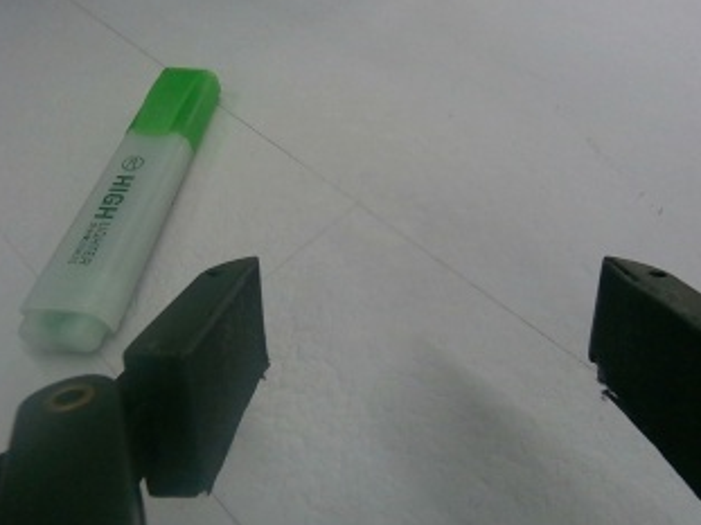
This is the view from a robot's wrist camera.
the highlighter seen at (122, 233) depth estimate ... 6 inches.
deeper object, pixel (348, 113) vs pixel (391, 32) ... Pixel (391, 32).
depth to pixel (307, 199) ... 7 inches.
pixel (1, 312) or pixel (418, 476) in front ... Pixel (418, 476).
